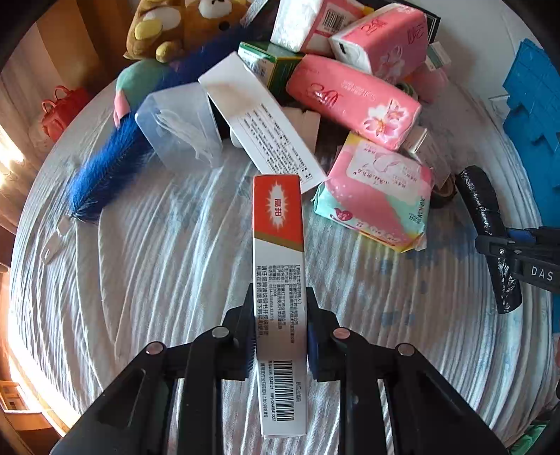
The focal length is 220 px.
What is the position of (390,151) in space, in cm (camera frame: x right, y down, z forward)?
(9.4, -6.6, 16.0)

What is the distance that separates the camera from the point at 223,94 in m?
0.14

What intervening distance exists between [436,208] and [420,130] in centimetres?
9.1

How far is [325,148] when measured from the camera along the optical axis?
0.721ft

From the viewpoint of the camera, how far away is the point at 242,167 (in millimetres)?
216

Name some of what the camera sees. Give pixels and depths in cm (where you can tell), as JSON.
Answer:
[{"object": "pink-green pad pack", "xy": [375, 196], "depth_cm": 15.3}, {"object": "blue brush", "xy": [103, 174], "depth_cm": 17.9}, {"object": "roll", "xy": [480, 196]}, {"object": "clear container", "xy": [181, 125]}, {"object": "white box", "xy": [262, 118], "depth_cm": 14.3}]

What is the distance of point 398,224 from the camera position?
15.5cm

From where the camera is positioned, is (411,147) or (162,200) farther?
(162,200)

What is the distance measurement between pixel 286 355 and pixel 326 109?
0.18 m

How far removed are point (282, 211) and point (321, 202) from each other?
7.6 centimetres

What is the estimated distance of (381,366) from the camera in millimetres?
61

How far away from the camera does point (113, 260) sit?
0.18 meters

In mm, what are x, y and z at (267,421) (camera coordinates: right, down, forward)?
(-6, 97, 76)

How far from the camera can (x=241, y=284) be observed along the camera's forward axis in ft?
0.56

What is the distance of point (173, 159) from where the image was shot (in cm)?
19.6

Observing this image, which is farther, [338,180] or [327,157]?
[327,157]

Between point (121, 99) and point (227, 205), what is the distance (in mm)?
203

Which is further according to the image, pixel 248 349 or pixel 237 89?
pixel 237 89
